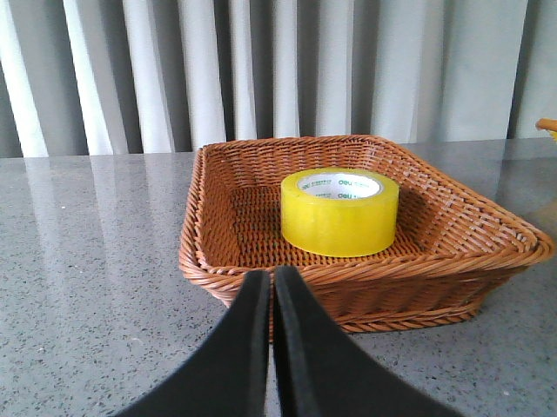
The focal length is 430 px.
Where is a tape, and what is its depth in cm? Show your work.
Position in the image: (337, 210)
Edge pixels: (281, 212), (396, 212)
Size in the image = 396 - 281 = 115 px
True size: about 10.4 cm
Depth = focal length * true size / size in the image = 430 * 10.4 / 115 = 38.9 cm
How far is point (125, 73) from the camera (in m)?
0.733
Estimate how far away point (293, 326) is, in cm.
8.2
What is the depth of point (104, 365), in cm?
27.2
